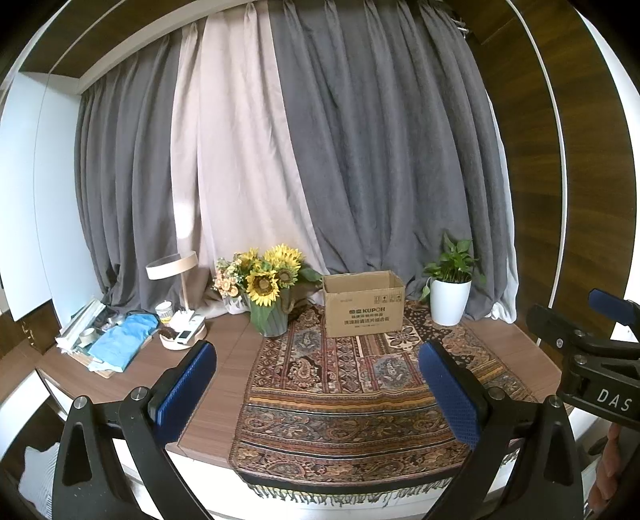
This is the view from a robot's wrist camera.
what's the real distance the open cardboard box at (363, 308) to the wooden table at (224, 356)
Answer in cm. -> about 42.2 centimeters
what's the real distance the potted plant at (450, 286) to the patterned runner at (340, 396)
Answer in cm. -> about 43.4 centimeters
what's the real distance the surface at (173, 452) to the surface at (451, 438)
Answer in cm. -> about 55.0 centimeters
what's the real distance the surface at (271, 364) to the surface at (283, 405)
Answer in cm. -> about 15.6 centimeters
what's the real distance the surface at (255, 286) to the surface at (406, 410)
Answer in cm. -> about 46.3 centimeters
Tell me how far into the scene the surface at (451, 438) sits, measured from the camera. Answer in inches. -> about 12.8 inches
